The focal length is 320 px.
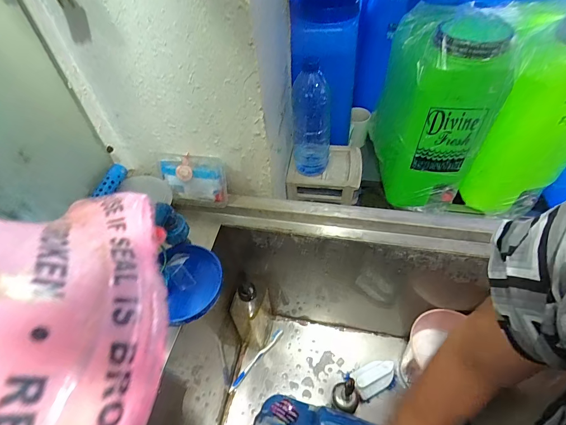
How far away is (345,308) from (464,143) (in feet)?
1.609

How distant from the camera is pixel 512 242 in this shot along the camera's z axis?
0.911 feet

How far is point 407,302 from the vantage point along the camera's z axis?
2.696 ft

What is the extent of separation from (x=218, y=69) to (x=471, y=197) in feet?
2.237

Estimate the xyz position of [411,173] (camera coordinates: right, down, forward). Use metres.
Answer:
(0.299, -0.090, 0.735)

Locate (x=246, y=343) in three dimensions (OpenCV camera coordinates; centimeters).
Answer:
(-9.1, 32.6, 79.0)

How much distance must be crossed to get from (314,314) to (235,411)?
0.958 ft

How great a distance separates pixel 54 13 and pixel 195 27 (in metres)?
0.178

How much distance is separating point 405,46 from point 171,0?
0.475 m

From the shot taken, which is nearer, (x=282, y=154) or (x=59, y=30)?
(x=59, y=30)

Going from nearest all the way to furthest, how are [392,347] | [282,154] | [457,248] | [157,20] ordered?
[157,20], [457,248], [282,154], [392,347]

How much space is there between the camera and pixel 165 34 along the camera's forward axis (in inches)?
15.18

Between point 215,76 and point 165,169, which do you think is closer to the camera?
point 215,76

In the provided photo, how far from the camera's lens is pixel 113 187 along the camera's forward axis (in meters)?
0.488

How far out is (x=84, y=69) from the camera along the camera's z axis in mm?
438

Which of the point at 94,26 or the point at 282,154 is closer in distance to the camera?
the point at 94,26

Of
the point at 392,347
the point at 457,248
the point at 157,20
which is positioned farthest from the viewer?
the point at 392,347

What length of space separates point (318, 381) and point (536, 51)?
2.656 ft

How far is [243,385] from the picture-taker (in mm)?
740

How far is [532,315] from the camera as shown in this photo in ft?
0.849

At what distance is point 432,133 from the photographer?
0.648 metres

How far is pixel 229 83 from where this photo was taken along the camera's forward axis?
419 millimetres

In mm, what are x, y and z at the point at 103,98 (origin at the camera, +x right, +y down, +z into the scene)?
(-269, -170, 474)
